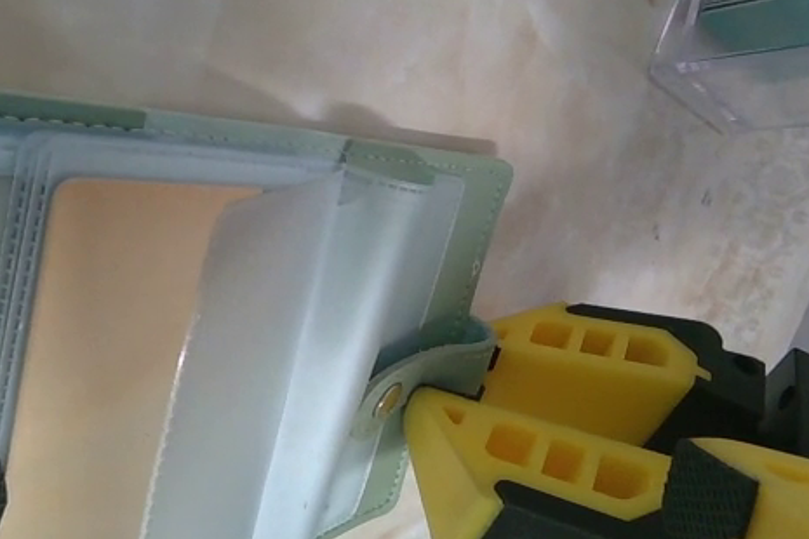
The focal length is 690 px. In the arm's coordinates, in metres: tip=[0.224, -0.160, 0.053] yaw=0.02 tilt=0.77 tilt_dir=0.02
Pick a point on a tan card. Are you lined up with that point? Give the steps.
Tan card: at (112, 369)
Going straight down, the gripper lands at: (175, 344)
Offset right in the picture ~ -0.011 m
Offset up in the picture ~ 0.000 m
Picture right, in the arm's axes = (cos(yaw), sin(yaw)) = (cos(0.02), sin(0.02)) = (1.000, 0.020)
Picture up, in the arm's axes = (-sin(yaw), cos(yaw)) = (-0.020, 1.000)
Move = offset right * picture right + offset up * picture up = -0.011 * (1.000, 0.020) + 0.000 * (-0.020, 1.000) = (-0.011, 0.000) m
New position = tip + move = (0.224, -0.160) + (-0.011, 0.000) = (0.213, -0.160) m
Length of the move = sqrt((-0.011)**2 + 0.000**2) = 0.011 m
Lined up (within 0.02 m)? 0.011 < 0.02, so yes
